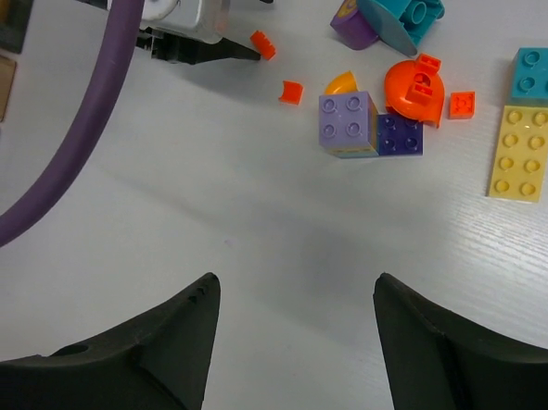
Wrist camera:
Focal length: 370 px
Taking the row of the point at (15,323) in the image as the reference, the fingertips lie above it.
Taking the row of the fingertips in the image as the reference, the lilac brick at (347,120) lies above it.
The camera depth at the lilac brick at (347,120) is 0.228 m.
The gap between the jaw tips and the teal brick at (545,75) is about 0.208 m.
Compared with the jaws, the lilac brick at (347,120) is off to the right.
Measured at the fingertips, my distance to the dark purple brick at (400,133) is 0.172 m.
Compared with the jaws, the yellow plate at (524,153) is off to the right.
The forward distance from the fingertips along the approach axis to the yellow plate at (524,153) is 0.118 m.
